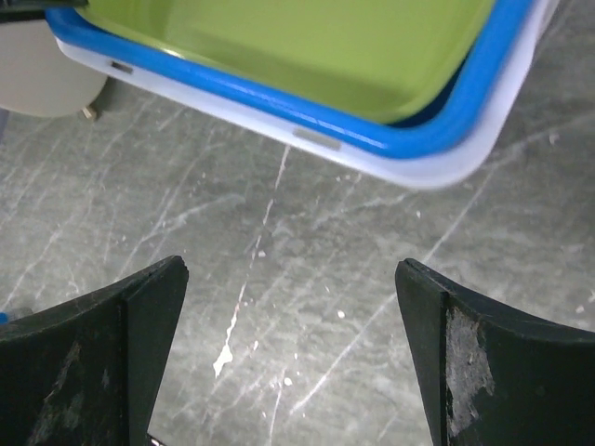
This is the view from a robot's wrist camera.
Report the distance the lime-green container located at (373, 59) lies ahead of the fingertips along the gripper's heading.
Something like 0.25 m.

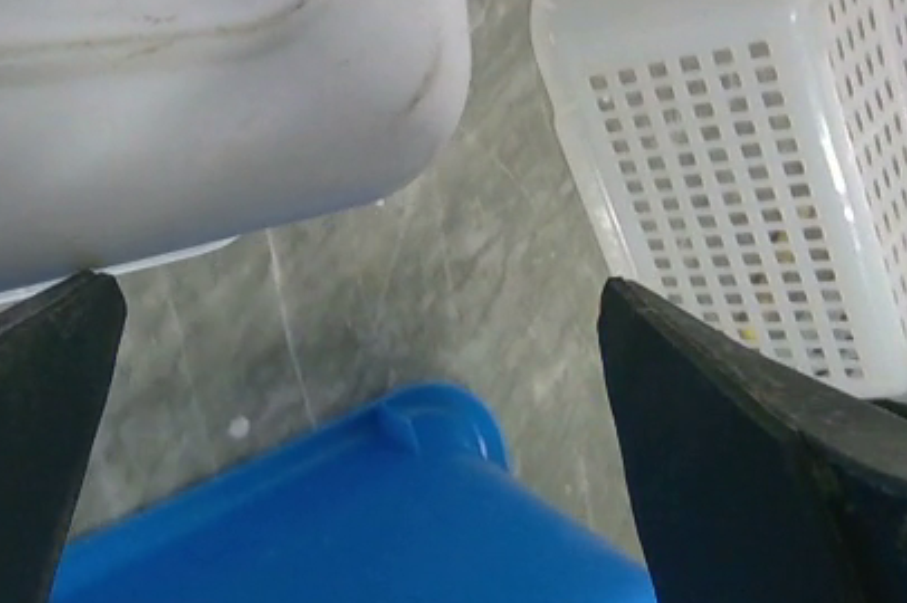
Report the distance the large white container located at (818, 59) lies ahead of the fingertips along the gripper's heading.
Something like 0.17 m.

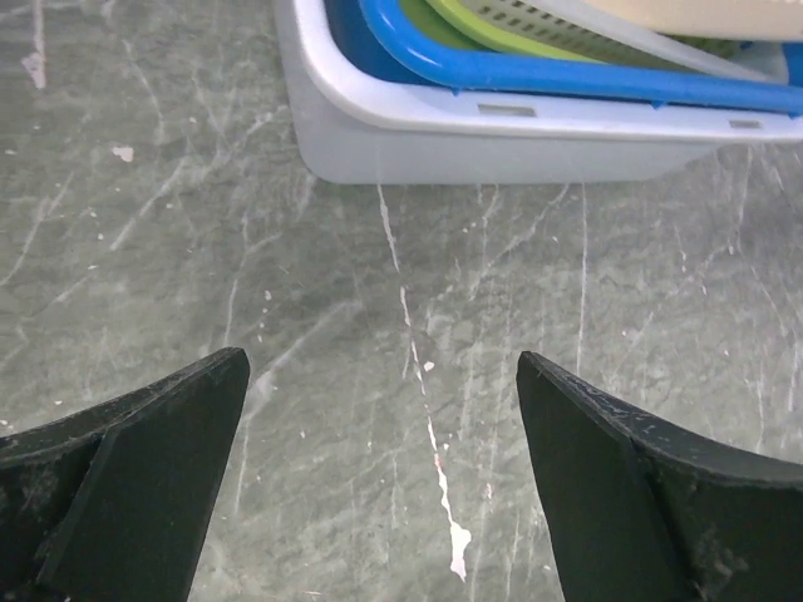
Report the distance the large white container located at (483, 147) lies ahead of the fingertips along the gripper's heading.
Something like 0.21 m.

